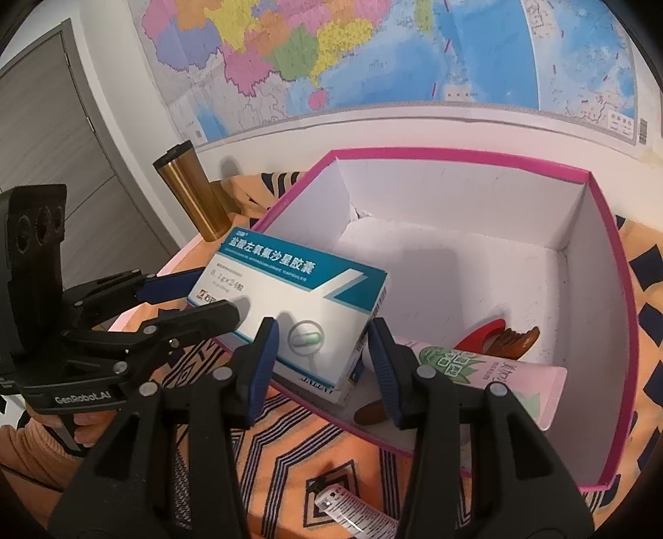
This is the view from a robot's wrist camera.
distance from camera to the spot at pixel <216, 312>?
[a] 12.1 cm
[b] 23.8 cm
[a]
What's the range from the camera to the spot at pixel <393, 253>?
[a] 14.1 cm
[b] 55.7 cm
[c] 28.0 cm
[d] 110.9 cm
[c]
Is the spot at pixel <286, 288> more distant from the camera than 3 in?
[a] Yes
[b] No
[a]
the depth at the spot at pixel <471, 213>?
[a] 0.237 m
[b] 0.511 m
[a]
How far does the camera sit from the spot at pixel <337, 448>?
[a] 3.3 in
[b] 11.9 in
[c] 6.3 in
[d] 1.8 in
[c]
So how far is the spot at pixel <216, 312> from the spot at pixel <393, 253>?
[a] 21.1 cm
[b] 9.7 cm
[a]
